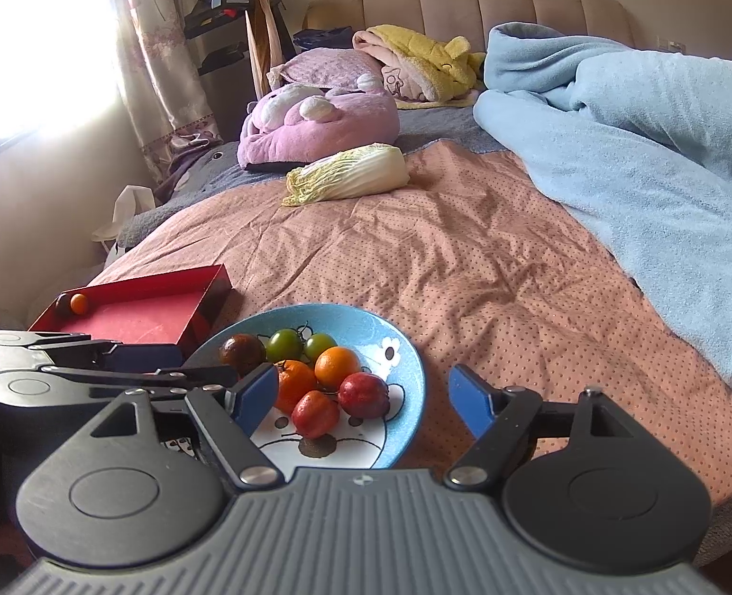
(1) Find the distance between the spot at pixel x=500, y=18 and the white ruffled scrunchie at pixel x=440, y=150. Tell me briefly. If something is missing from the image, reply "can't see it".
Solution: can't see it
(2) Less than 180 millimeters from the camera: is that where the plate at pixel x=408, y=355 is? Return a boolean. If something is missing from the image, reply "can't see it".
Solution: False.
